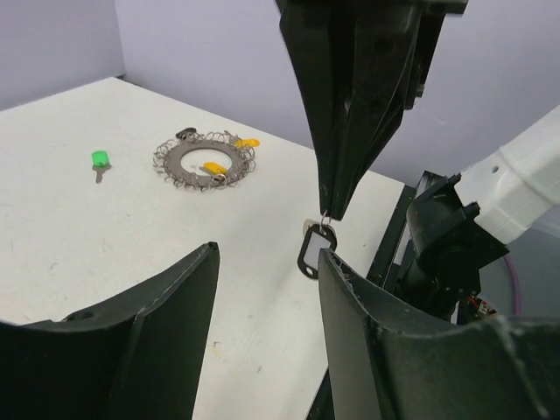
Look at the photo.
(1) Looking at the gripper, is the dark-tagged key at [319, 235] off to its left or its right? Reply in plain English.
Solution: Relative to the gripper, the dark-tagged key at [319, 235] is on the right.
